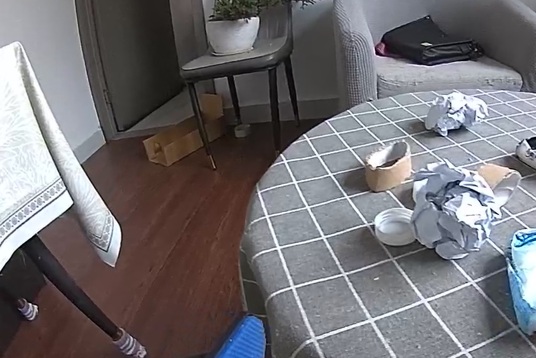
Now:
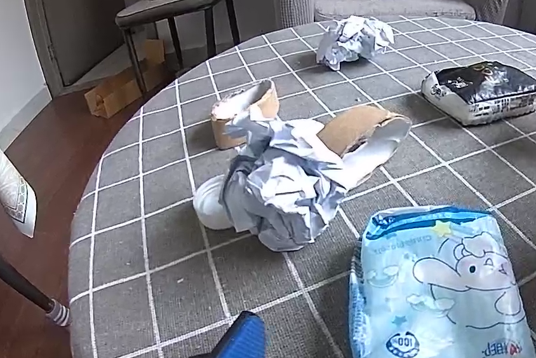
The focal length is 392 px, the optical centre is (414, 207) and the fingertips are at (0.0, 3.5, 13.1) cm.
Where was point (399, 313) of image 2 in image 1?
out of view
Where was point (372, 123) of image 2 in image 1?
[501, 175]
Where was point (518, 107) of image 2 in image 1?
out of view
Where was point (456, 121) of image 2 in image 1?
out of view
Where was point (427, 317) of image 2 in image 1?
out of view
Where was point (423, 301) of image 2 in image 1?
out of view
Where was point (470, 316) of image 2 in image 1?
out of view
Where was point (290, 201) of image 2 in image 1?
[473, 220]
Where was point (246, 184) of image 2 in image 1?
[442, 209]
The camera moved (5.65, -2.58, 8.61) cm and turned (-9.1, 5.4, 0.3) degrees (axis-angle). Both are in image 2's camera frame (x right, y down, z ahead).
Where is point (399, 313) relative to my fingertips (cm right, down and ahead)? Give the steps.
Match in image 1: out of view, so can't triangulate
Depth ≈ 12.6 cm
Right of the camera = (x − centre x) × depth / focal length = (399 − 414) × 12.6 / 392 = -0.5 cm
Down from the camera = (y − centre y) × depth / focal length = (313 − 207) × 12.6 / 392 = 3.4 cm
From the fingertips = (right, down, depth) − fingertips = (-0.5, 3.4, 12.6) − (0.0, 3.5, 13.1) = (-0.5, -0.1, -0.5) cm
If I closed now, would that point be between the fingertips? yes
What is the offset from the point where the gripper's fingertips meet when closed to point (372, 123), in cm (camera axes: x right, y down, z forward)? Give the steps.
Match in image 1: (501, 175)
Lens distortion: small
Corrected for the turn = (501, 175) rotated by (9.1, -5.4, -0.3) degrees = (464, 112)
Parallax in x = 464 − 372 = 92 px
Pixels from centre = 464 − 414 = 50 px
Depth = (focal length × move right − pixels from centre × move ahead) / parallax = (392 × 5.65 − 50 × 8.61) / 92 = (2214.8 − 430.5) / 92 = 1784.3 / 92 = 19.4 cm
Right of the camera = (x − centre x) × depth / focal length = (372 − 414) × 19.4 / 392 = -2.1 cm
Down from the camera = (y − centre y) × depth / focal length = (123 − 207) × 19.4 / 392 = -4.2 cm
From the fingertips = (right, down, depth) − fingertips = (-2.1, -4.2, 19.4) − (0.0, 3.5, 13.1) = (-2.1, -7.7, 6.3) cm
If I closed now, would that point be between the fingertips? no
